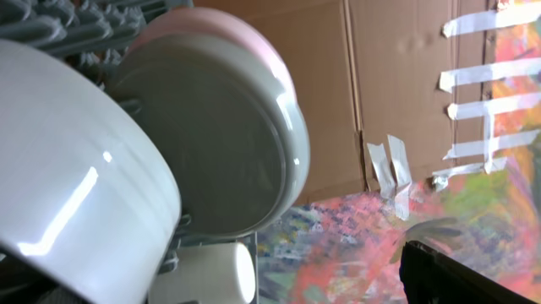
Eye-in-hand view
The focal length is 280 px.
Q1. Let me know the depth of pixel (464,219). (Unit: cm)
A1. 100.8 centimetres.

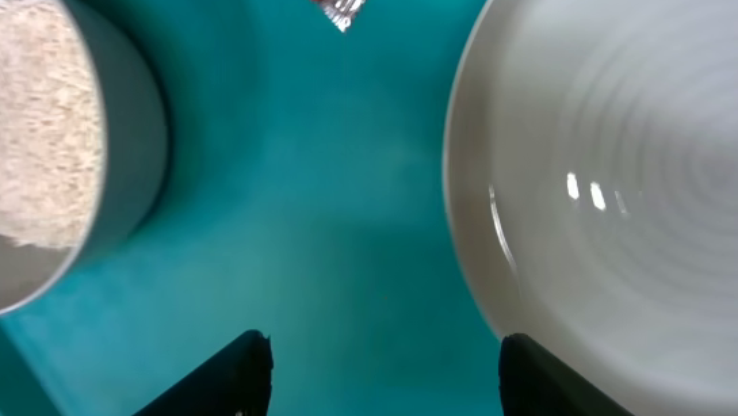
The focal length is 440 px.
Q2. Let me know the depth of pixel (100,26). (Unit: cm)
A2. 14.2 centimetres.

